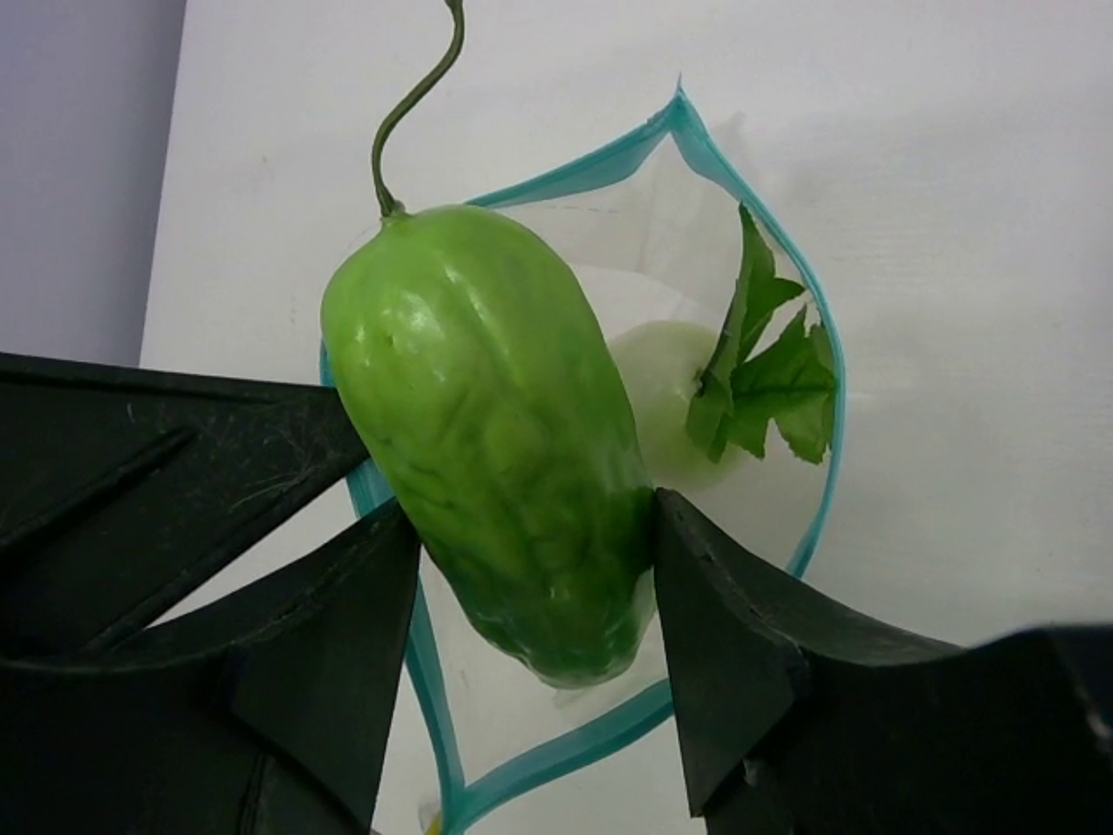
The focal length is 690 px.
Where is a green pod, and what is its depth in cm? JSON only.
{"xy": [480, 390], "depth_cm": 10.4}
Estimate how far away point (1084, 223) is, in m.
0.222
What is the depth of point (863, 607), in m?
0.250
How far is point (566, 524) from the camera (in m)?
0.120
